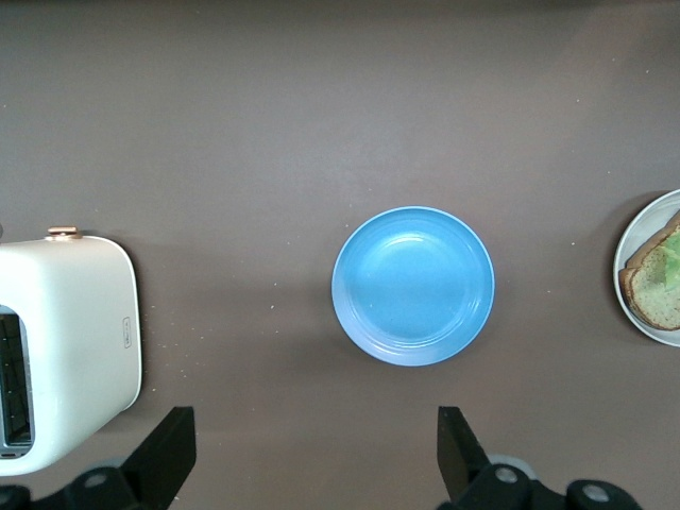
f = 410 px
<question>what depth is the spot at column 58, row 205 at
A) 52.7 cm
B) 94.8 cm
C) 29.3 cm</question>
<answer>A) 52.7 cm</answer>
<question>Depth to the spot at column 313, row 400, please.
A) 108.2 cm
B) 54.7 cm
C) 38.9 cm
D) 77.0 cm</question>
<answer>B) 54.7 cm</answer>
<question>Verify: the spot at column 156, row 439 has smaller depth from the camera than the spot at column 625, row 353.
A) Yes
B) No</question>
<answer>A) Yes</answer>
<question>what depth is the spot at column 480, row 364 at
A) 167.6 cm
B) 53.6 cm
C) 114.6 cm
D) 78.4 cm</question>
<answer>B) 53.6 cm</answer>
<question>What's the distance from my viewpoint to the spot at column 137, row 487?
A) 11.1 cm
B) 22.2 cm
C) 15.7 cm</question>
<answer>A) 11.1 cm</answer>
